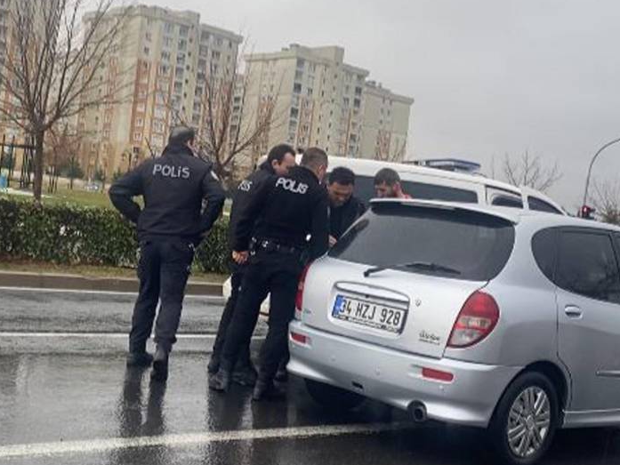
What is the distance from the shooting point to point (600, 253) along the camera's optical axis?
683cm

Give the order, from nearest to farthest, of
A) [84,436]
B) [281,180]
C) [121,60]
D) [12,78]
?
[84,436] → [281,180] → [12,78] → [121,60]

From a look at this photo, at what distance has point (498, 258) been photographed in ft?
20.4

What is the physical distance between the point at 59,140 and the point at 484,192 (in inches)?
1403

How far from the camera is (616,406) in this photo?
6.72 meters

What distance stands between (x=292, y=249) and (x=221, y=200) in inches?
31.5

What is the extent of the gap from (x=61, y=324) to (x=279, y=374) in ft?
9.65

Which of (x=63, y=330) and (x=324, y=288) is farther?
(x=63, y=330)

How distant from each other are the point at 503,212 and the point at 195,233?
7.94 feet

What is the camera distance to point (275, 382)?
25.4 feet

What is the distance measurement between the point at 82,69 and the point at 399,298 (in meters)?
22.4

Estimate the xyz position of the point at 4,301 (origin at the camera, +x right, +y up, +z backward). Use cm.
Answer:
(-336, -77, -1150)

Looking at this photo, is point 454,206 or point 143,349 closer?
point 454,206

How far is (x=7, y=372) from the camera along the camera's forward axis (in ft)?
24.5

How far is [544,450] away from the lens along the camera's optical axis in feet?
20.7

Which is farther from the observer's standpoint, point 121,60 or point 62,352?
point 121,60

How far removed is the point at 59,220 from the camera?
1511 centimetres

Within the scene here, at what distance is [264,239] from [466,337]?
1.89 meters

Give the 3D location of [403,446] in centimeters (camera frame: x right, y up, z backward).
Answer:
(60, -137, -650)

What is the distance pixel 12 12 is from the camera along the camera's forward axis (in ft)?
90.6

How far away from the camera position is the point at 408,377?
602cm

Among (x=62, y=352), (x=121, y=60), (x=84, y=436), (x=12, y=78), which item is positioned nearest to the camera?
(x=84, y=436)

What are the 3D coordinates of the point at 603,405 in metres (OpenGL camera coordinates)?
(1.93, -1.14, -6.61)
